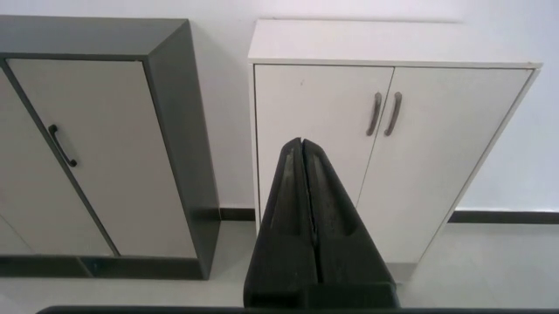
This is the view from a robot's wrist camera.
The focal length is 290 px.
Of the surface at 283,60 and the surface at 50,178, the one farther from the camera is the surface at 50,178.
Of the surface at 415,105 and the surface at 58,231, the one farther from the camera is the surface at 58,231.
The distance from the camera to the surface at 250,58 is 18.4 inches.
